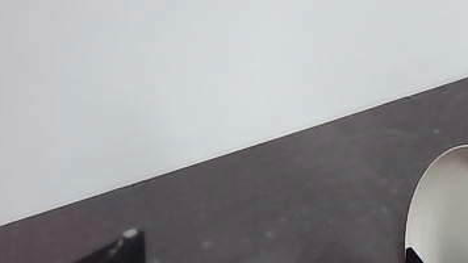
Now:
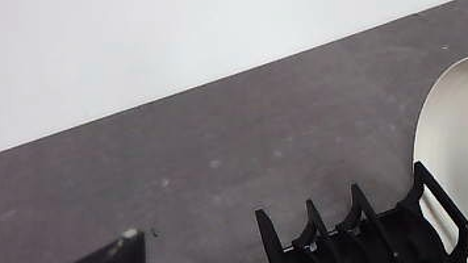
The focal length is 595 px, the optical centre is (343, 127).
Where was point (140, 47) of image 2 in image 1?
[138, 127]
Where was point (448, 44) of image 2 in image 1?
[439, 127]
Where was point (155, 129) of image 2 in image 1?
[149, 208]
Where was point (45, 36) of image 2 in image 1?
[46, 115]
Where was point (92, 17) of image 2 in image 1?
[93, 98]
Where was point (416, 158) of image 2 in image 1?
[407, 243]
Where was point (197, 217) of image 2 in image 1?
out of view
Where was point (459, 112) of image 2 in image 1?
[449, 199]
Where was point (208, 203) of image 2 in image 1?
out of view
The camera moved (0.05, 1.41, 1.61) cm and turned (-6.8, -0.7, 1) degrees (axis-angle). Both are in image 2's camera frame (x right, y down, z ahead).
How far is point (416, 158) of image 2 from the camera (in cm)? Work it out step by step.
Same point in image 1: (407, 243)
Lens distortion: small
Without the rotation = (407, 243) rotated by (6.8, 0.7, -1) degrees = (415, 170)
Parallax in y = 170 - 158 = 12 px
Pixels from centre = 170 - 127 = 43 px
Depth = (focal length · move down - pixels from centre · move ahead) / parallax = (595 · 1.41 - 43 · 1.61) / 12 = (838.95 - 69.23) / 12 = 769.72 / 12 = 64.1 cm
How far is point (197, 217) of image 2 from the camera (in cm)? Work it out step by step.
Same point in image 1: out of view, so can't triangulate
Estimated depth ≈ 68.8 cm
